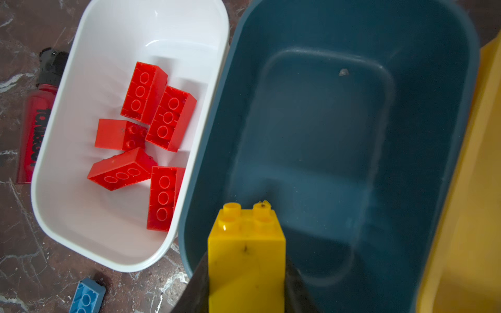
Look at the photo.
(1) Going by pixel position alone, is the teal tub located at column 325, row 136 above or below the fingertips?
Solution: above
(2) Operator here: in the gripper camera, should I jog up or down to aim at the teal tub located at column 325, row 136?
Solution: up
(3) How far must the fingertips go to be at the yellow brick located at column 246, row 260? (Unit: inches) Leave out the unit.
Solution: 1.0
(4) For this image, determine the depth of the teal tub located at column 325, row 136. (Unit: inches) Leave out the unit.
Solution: 7.2
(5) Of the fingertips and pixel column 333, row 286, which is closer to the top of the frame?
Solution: the fingertips
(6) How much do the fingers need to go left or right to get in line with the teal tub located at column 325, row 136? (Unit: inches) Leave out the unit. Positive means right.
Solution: +3.4
